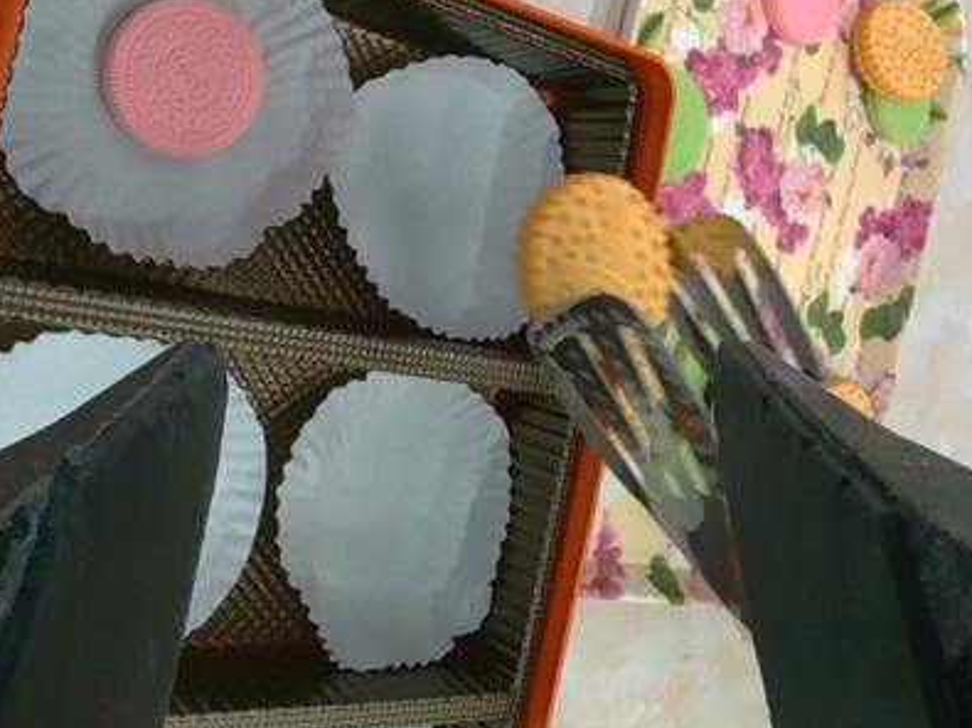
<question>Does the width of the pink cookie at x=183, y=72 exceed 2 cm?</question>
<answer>yes</answer>
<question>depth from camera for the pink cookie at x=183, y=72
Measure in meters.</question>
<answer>0.29 m</answer>
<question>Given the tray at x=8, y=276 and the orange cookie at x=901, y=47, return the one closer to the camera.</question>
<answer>the tray</answer>
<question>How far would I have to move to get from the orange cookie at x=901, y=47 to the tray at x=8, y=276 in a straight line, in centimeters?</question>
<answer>39 cm</answer>
